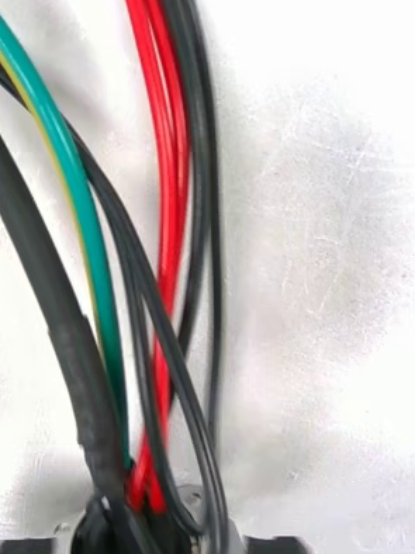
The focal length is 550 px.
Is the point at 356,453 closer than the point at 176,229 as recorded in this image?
No

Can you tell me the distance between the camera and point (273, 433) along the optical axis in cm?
10.3

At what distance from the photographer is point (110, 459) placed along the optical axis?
0.082 m

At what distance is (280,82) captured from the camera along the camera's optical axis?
8.8cm

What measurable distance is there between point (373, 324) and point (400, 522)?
0.149 feet

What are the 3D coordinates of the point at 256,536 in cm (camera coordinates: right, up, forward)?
(1.0, -5.2, 10.9)

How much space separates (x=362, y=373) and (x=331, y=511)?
30 millimetres

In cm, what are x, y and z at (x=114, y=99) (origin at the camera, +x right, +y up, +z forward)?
(-1.4, 2.7, 8.5)

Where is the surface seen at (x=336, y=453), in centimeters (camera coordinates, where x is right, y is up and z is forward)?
(2.5, -3.4, 10.7)

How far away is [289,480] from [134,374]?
0.038 metres

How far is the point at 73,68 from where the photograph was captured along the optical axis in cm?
8.3

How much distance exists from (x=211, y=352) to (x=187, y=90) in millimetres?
43

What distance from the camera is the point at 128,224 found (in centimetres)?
8.4

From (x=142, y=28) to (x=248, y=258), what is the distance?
39 millimetres

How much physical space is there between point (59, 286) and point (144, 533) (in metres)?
0.043

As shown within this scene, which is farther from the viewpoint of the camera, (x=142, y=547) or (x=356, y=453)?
(x=356, y=453)

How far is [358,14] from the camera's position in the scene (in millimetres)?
88

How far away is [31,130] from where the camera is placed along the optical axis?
0.285ft

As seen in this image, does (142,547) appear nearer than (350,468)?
Yes

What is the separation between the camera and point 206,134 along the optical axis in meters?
0.086

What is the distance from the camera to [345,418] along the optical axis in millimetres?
106
